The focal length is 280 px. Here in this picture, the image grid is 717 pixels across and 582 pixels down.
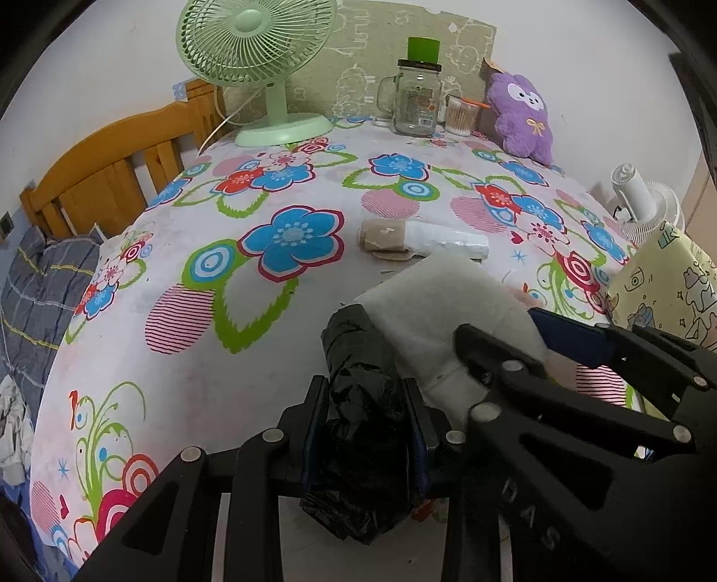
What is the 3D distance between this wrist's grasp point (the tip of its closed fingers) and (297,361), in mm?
36

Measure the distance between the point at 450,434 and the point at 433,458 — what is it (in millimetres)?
10

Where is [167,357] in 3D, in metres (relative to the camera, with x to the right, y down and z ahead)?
(-0.118, 0.027, 0.136)

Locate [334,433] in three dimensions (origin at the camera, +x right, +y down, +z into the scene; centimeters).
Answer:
(-0.9, 4.0, 8.6)

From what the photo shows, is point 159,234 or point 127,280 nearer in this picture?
point 127,280

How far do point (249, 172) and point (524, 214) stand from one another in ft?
1.062

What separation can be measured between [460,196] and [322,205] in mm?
142

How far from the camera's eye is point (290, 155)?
0.319m

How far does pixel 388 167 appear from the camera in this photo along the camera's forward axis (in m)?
0.292

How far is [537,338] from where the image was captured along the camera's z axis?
0.394 ft

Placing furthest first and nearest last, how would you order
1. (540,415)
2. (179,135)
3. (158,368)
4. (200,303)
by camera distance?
(179,135) > (200,303) > (158,368) > (540,415)

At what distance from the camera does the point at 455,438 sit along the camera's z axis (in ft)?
0.233

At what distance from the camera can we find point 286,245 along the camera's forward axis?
0.197 m

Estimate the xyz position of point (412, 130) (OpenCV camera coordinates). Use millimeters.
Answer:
(84, -304, 380)

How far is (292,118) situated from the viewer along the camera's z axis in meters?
0.391

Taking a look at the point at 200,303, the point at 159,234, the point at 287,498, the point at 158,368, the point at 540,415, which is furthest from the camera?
the point at 159,234

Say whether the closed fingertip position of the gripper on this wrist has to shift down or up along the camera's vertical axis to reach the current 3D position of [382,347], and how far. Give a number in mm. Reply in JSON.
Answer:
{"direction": "up", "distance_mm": 21}

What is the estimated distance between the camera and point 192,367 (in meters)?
0.134

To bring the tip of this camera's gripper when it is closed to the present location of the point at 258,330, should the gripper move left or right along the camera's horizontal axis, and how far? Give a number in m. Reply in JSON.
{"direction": "left", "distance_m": 0.059}

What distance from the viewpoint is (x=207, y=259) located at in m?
0.187

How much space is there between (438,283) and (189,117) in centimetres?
60.9

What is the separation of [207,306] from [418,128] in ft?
1.372

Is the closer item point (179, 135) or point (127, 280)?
point (127, 280)

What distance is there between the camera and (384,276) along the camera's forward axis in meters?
0.179

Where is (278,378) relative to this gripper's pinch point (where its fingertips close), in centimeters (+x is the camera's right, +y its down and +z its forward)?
(-4.2, -0.1, 0.3)

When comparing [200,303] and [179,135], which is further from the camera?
[179,135]
